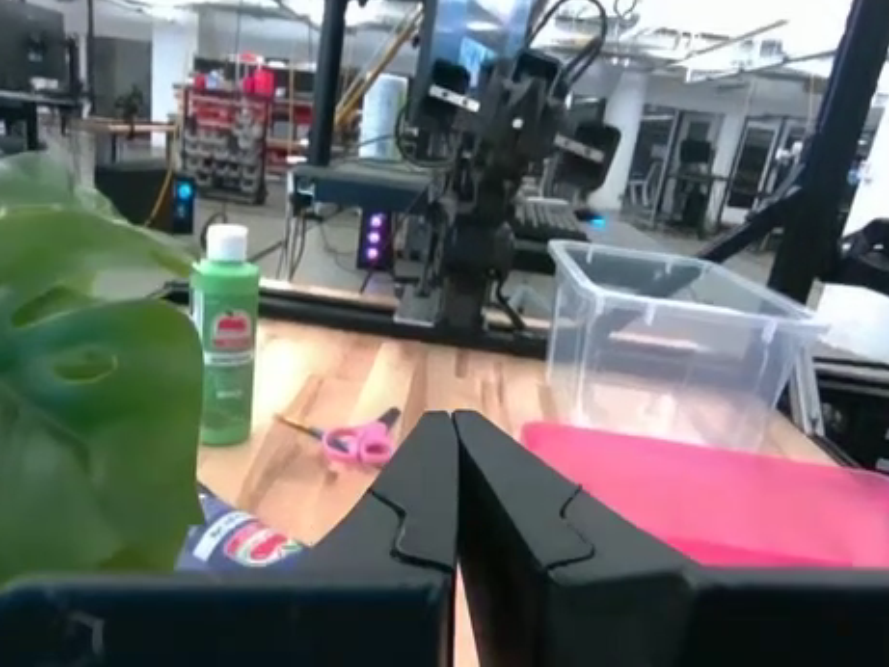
Do you disagree or agree: the gripper isn't to the right of the scissors in the wrist camera image.
Answer:
Disagree
To crop the scissors out of the photo while keeping the green bottle located at (226, 340), which edge should you trim from: top or bottom?
Answer:
Bottom
Ranked by vertical place in the image, with rank 1 nearest the top edge, which of the green bottle located at (226, 340) or the scissors has the higher-numbered rank?
Answer:
The scissors
